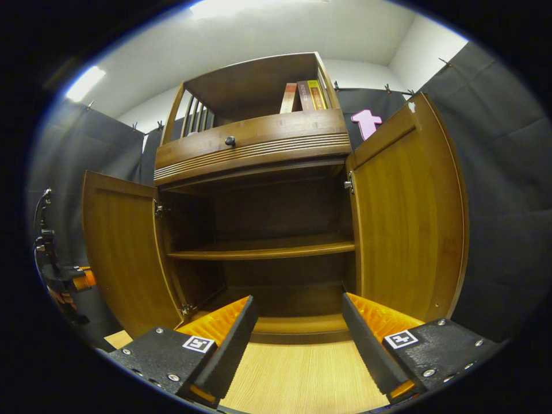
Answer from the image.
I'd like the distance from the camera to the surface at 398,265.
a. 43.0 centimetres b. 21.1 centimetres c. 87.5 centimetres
b. 21.1 centimetres

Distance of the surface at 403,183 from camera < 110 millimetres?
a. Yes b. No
b. No

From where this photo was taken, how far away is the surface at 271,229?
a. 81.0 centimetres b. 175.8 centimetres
a. 81.0 centimetres

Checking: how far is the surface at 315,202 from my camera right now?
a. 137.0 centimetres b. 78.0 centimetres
b. 78.0 centimetres

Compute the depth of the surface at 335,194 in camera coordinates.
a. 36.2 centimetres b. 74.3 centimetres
b. 74.3 centimetres

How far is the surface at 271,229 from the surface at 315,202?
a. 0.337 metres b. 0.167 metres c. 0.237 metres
c. 0.237 metres

